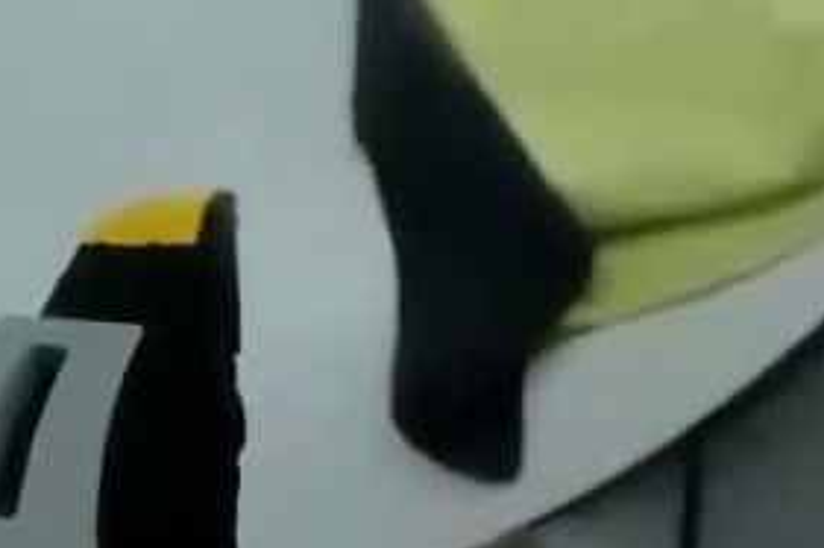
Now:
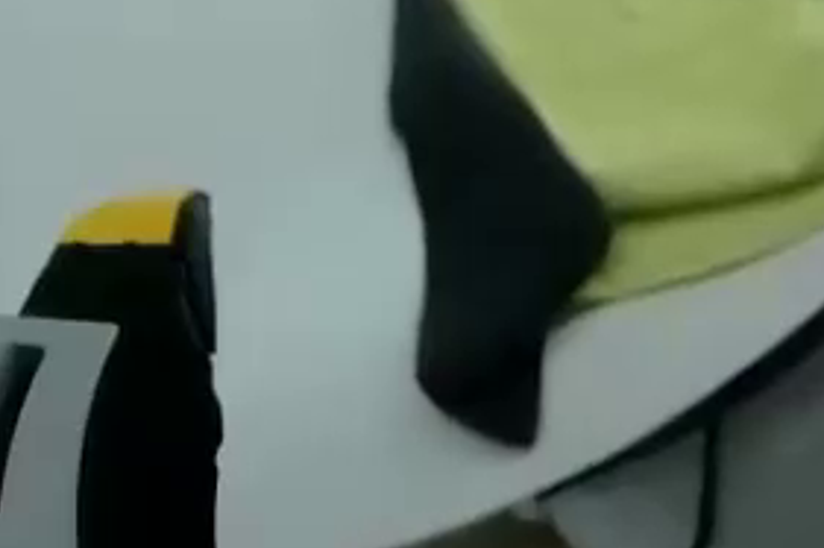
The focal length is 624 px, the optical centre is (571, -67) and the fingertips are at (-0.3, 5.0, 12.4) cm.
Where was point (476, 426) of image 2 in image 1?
[451, 464]
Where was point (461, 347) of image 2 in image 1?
[435, 383]
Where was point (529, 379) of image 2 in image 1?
[510, 411]
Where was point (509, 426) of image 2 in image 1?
[488, 461]
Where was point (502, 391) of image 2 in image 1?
[480, 426]
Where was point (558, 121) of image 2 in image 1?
[532, 128]
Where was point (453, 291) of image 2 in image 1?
[425, 320]
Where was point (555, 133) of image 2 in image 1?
[529, 141]
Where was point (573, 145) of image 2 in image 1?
[548, 154]
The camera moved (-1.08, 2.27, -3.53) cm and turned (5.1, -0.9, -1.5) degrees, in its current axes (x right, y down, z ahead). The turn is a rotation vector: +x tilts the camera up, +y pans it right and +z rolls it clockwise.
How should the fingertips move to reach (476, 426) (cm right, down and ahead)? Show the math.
In image 1: (451, 464)
Lens distortion: too large to triangulate
Depth ≈ 19.9 cm
Right of the camera ≈ -4.0 cm
Down from the camera ≈ 20.8 cm
From the fingertips = (right, down, depth) - fingertips = (-4.0, 20.8, 19.9) - (-0.3, 5.0, 12.4) = (-3.7, 15.8, 7.5) cm
Would the fingertips close on that exact spot? no
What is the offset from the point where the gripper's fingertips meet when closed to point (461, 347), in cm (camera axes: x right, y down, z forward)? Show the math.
In image 1: (435, 383)
Lens distortion: too large to triangulate
Depth ≈ 22.1 cm
Right of the camera ≈ -4.7 cm
Down from the camera ≈ 17.7 cm
From the fingertips = (right, down, depth) - fingertips = (-4.7, 17.7, 22.1) - (-0.3, 5.0, 12.4) = (-4.4, 12.7, 9.7) cm
Would the fingertips close on that exact spot? no
